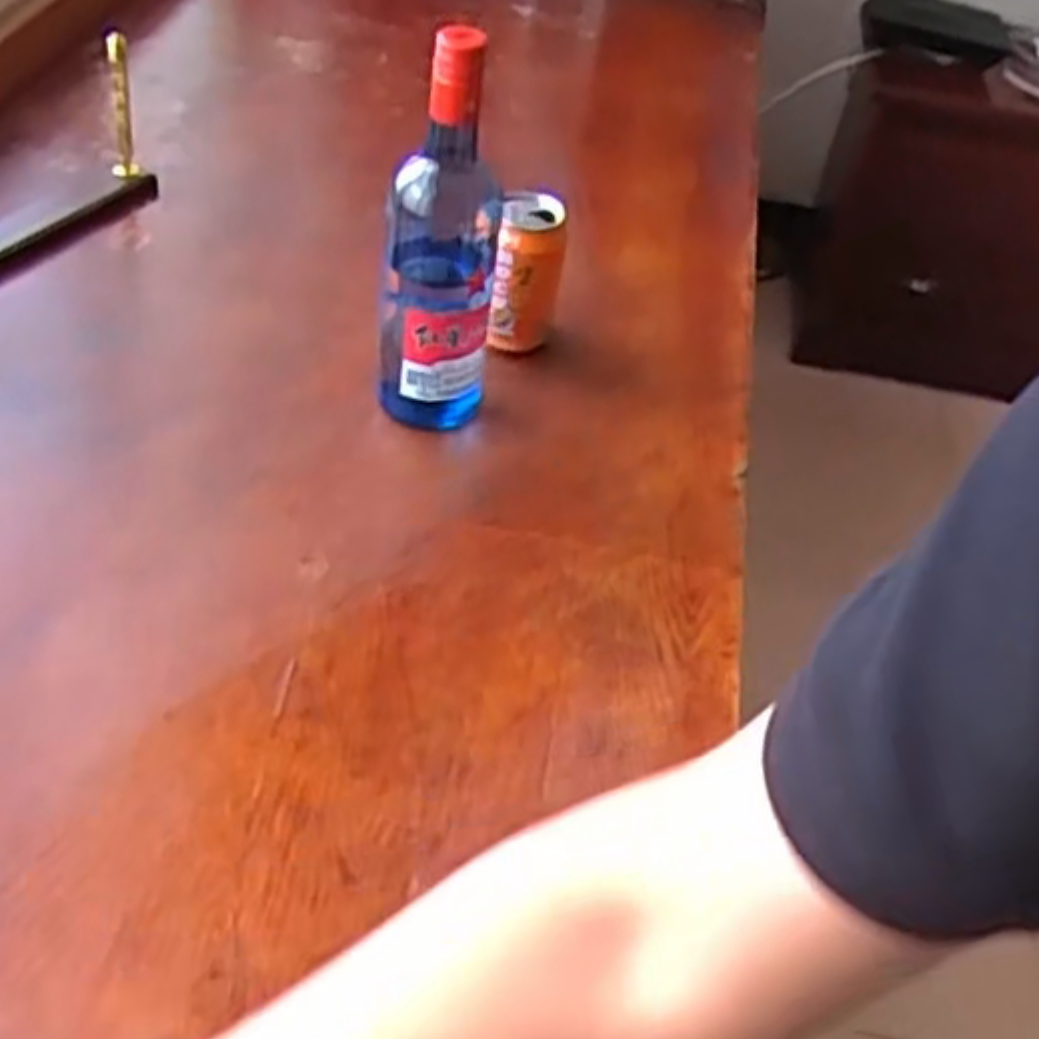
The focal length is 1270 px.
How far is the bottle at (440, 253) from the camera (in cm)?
84.2
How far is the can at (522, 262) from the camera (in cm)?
97.4
